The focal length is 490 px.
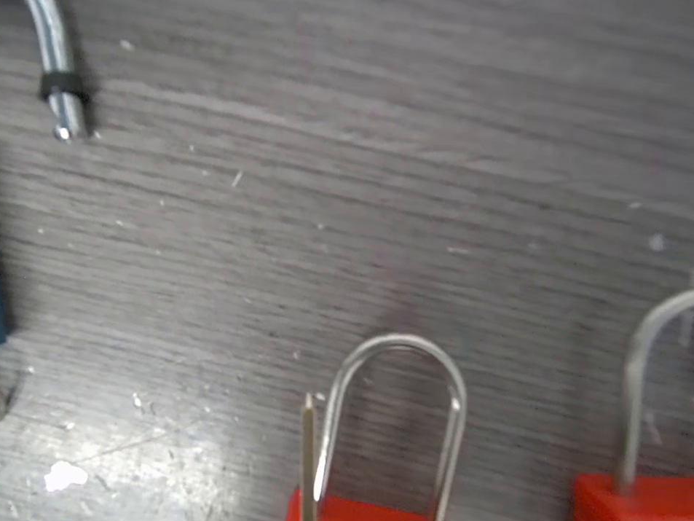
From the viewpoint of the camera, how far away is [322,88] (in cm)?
11.3

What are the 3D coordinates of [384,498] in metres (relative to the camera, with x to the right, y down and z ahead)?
(0.009, 0.055, 0.116)

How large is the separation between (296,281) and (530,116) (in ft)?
0.202

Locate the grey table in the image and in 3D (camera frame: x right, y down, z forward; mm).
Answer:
(472,99), at (27, -32, 114)

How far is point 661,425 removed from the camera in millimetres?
117

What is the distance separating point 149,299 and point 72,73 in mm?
49

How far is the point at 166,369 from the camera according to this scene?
11.4cm

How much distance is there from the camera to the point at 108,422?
4.49 inches

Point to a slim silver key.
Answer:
[309,471]

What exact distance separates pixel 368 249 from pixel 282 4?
5.3 cm

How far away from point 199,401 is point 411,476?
0.054 m

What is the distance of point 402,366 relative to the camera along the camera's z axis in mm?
115

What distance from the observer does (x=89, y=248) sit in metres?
0.113

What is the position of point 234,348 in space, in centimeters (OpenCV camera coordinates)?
(-2.8, 2.0, 11.4)

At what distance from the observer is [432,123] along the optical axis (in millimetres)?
113

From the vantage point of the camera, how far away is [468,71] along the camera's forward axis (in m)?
0.113
